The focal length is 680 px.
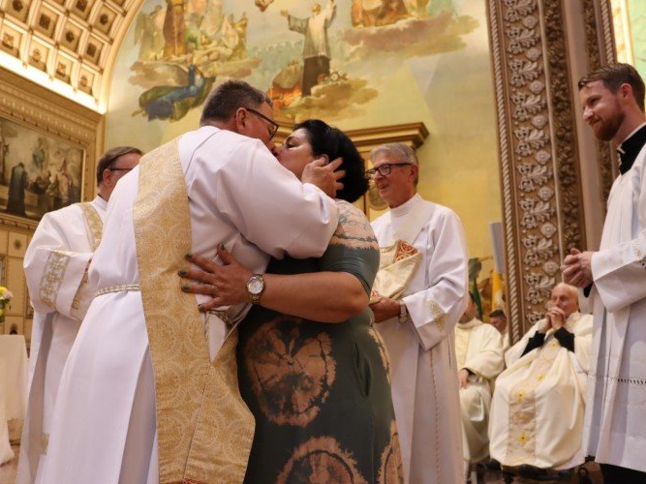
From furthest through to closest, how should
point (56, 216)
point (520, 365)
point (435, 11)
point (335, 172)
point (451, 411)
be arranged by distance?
1. point (435, 11)
2. point (520, 365)
3. point (56, 216)
4. point (451, 411)
5. point (335, 172)

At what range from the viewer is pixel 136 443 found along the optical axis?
1.48 m

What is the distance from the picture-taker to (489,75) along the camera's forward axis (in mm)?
12757

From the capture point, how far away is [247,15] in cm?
1526

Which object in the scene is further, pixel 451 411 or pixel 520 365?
pixel 520 365

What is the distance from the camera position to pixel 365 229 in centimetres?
181

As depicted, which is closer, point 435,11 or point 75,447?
point 75,447

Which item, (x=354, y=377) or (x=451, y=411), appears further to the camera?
(x=451, y=411)

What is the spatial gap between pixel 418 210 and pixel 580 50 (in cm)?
292

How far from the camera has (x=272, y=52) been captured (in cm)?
1480

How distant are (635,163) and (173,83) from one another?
46.2 feet

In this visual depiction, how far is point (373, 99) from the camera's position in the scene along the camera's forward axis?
45.2 ft

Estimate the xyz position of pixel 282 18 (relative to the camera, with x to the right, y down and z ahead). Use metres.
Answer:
(-0.90, -4.92, 14.95)

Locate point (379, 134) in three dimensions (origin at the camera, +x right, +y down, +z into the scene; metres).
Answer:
(1.08, -2.08, 12.99)

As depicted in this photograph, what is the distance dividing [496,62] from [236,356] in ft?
15.6

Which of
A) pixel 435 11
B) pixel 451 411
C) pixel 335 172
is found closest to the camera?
pixel 335 172

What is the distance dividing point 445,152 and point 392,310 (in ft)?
34.0

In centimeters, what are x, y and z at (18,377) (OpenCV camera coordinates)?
(-356, 158, 799)

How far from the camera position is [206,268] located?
158cm

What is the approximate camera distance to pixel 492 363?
6.16 m

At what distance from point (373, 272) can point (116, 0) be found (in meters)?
15.7

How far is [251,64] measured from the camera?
49.0 feet

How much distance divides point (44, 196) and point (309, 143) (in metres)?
13.2
